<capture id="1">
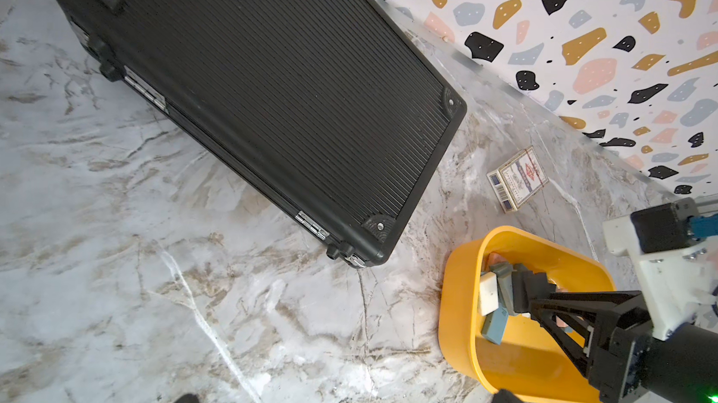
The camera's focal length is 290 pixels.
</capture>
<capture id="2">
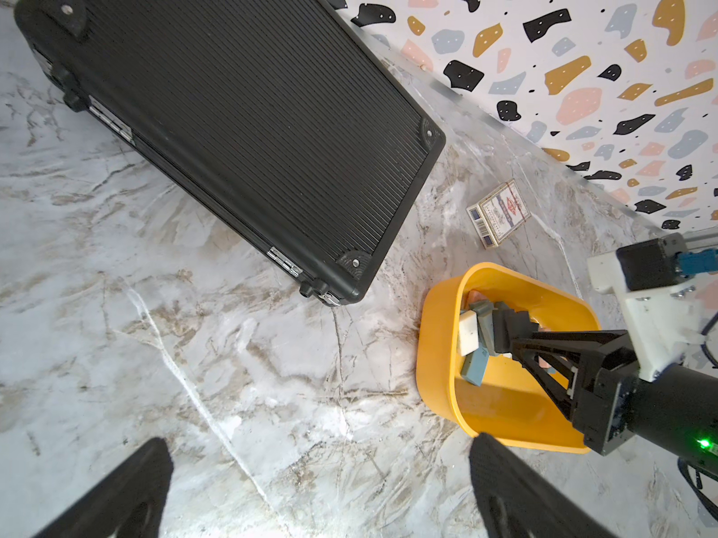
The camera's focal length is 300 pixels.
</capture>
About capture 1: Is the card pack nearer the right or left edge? right
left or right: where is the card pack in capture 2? right
